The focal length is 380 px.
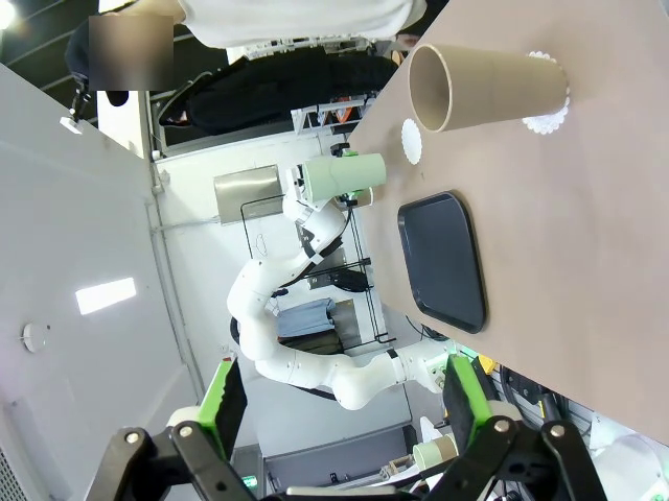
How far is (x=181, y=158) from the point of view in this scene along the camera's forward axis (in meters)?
4.232

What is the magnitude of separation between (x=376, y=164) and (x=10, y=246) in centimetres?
210.5

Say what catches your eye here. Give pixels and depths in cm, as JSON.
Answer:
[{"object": "tan cup", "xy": [487, 89], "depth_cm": 28.8}]

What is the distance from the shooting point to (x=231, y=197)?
4.263m

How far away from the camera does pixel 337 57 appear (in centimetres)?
236.9

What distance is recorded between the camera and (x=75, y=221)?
2.375 meters

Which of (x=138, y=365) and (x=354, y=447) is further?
(x=354, y=447)

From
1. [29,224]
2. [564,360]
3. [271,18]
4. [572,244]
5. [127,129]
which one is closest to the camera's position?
[572,244]

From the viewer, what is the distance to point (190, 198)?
4.267 metres

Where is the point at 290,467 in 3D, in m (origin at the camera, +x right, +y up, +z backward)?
(-0.647, -2.846, -4.591)

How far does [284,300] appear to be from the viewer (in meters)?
4.442

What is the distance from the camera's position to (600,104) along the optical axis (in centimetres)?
28.3

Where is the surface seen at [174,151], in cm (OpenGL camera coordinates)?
(-203.3, 133.2, -427.2)

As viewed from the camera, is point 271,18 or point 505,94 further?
point 271,18

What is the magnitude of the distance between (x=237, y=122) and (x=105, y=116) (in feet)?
8.351

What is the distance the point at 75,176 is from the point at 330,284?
2989 millimetres

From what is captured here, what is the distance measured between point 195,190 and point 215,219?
0.440 meters

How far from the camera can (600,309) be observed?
0.347m
